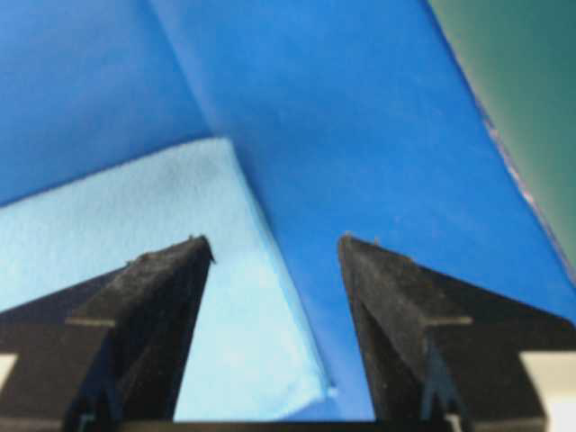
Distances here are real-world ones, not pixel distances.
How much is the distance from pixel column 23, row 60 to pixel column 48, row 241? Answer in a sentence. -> The estimated distance from pixel column 48, row 241 to pixel column 23, row 60 is 9.4 cm.
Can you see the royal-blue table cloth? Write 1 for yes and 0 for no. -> 1
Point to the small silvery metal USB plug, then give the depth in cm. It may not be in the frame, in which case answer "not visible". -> not visible
